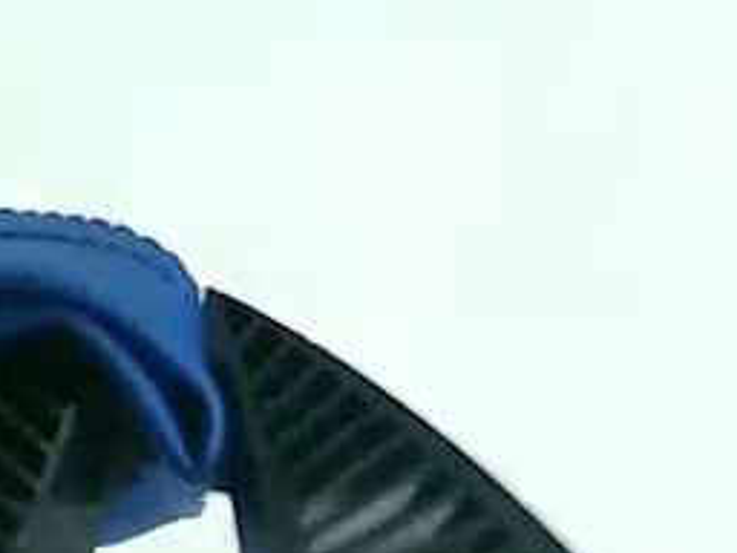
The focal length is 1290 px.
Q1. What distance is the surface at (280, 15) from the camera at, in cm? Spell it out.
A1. forty centimetres

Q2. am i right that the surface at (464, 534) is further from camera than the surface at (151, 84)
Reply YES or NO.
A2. NO

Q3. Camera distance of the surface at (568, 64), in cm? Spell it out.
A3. forty-seven centimetres

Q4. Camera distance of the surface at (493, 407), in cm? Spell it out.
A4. forty-one centimetres

